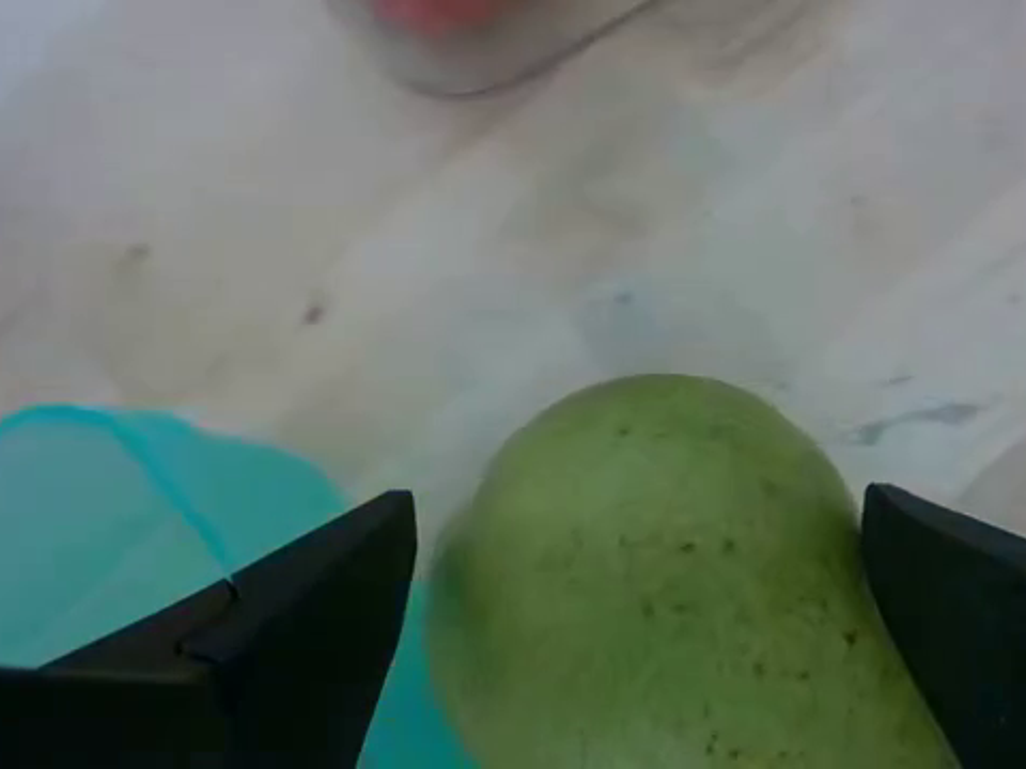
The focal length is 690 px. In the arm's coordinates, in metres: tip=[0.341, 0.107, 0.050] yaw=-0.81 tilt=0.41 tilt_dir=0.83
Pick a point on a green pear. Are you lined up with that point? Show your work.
Green pear: at (674, 577)
Spot straight below the gripper: (635, 511)
Error right in the image ~ 0.004 m
Error up in the image ~ -0.008 m
Image right, in the arm's axes = (cos(yaw), sin(yaw)) = (cos(-0.81), sin(-0.81)) = (0.689, -0.724)
Image up, in the arm's axes = (-sin(yaw), cos(yaw)) = (0.724, 0.689)
Move = error right * image right + error up * image up = 0.004 * (0.689, -0.724) + (-0.008) * (0.724, 0.689) = (-0.003, -0.008) m
Goal = tip + move = (0.341, 0.107) + (-0.003, -0.008) = (0.338, 0.099) m
Distance to move = sqrt((-0.003)**2 + (-0.008)**2) = 0.009 m
Lined up (within 0.02 m)? 0.009 < 0.02, so yes
